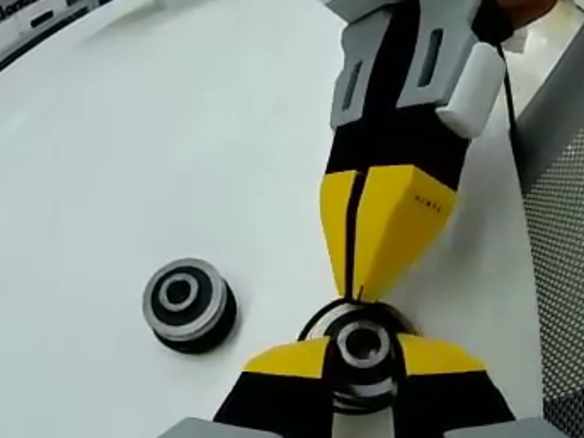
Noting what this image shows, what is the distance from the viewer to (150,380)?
14.8 centimetres

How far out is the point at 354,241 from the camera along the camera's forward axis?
4.91 inches

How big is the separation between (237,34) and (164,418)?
0.43 meters

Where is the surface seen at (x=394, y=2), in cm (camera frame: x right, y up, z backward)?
(4.1, 9.4, -13.2)

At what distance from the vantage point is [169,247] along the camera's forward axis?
0.655 ft

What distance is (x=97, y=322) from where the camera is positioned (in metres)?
0.17

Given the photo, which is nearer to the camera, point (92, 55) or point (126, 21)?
point (92, 55)

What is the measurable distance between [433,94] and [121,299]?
180mm

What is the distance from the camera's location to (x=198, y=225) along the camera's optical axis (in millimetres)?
207

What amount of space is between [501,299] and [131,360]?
0.18m

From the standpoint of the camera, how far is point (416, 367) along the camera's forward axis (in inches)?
3.45

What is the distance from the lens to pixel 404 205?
106 millimetres

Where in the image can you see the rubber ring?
(331, 314)

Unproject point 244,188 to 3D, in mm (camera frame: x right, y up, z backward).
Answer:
(-30, 18, -221)

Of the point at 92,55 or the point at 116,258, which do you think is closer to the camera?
the point at 116,258

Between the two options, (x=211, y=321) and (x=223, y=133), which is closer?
(x=211, y=321)

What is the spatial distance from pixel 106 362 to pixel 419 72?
0.19 metres

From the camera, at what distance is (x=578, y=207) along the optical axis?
0.525ft
